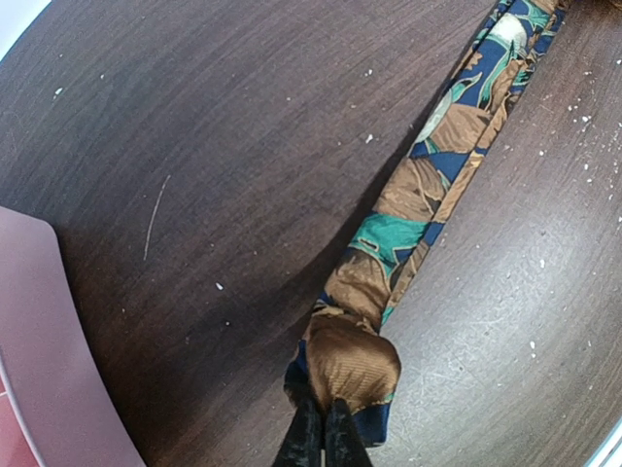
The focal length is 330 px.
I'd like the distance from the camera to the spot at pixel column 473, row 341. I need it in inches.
6.7 inches from the camera.
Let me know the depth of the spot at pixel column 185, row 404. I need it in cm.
Maybe 17.5 centimetres.
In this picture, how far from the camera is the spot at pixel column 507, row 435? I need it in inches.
Around 6.4 inches.
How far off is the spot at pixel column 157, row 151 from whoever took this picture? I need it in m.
Depth: 0.192 metres.
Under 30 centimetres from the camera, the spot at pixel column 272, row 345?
yes
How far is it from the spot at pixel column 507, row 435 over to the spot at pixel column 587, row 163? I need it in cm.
My estimate is 19.3 centimetres.
